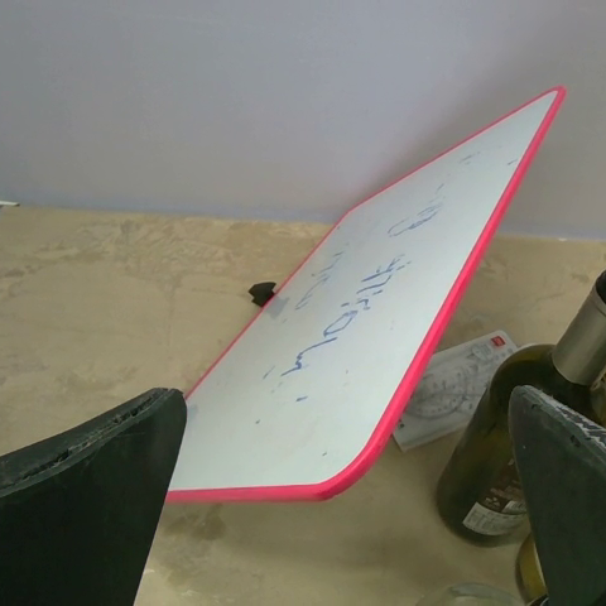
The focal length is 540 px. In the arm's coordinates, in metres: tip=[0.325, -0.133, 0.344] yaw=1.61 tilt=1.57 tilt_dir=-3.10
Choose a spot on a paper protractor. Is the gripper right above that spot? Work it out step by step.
Paper protractor: at (455, 385)
Going straight down, the gripper lands: below the picture
Offset right in the picture ≈ 0.127 m
Offset up in the picture ≈ 0.226 m
Picture right, in the arm's axes = (cos(yaw), sin(yaw)) = (cos(1.61), sin(1.61)) = (-0.039, 0.999)
Picture up, in the arm's axes = (-sin(yaw), cos(yaw)) = (-0.999, -0.039)
Move = offset right * picture right + offset up * picture up = 0.127 * (-0.039, 0.999) + 0.226 * (-0.999, -0.039) = (-0.231, 0.118) m
Target = tip + move = (0.325, -0.133) + (-0.231, 0.118) = (0.094, -0.015) m
Length of the move = sqrt((-0.231)^2 + 0.118^2) = 0.259 m
Lined up (within 0.02 m)? 0.259 >= 0.02, so no
